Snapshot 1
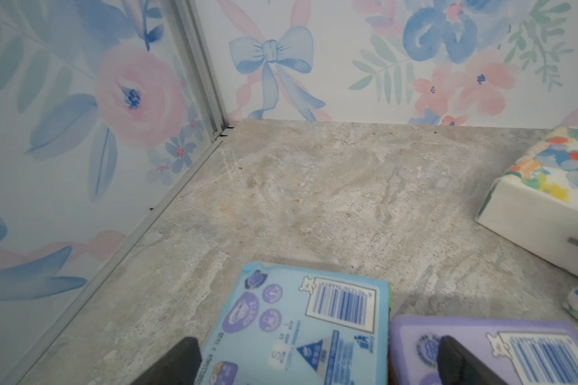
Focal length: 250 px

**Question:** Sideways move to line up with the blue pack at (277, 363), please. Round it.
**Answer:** left: 2 cm

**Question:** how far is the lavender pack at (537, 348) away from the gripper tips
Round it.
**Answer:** 11 cm

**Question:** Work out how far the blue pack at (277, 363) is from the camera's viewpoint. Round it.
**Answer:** 12 cm

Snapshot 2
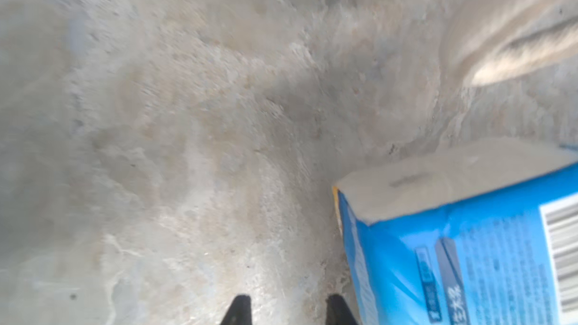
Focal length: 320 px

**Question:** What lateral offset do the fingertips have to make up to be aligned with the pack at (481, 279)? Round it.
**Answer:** right: 7 cm

